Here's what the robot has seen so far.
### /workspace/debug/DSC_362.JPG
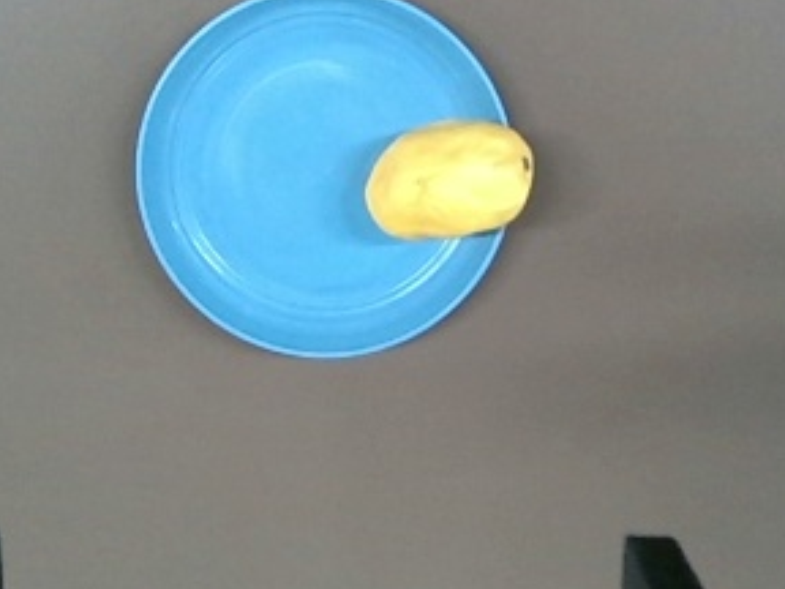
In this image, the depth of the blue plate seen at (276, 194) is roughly 0.579 m.
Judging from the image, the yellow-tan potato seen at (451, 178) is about 0.084 m long.
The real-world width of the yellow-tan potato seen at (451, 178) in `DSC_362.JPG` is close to 0.059 m.
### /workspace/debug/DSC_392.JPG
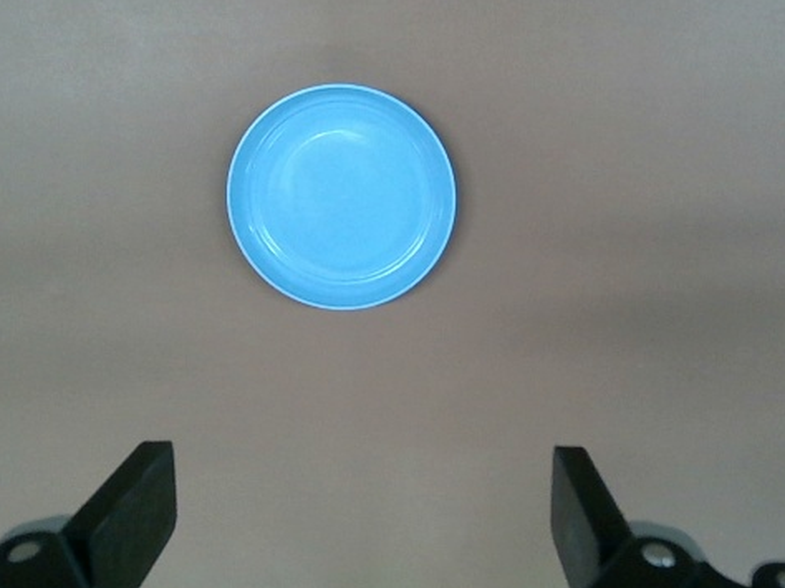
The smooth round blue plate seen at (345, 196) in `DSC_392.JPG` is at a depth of 0.579 m.
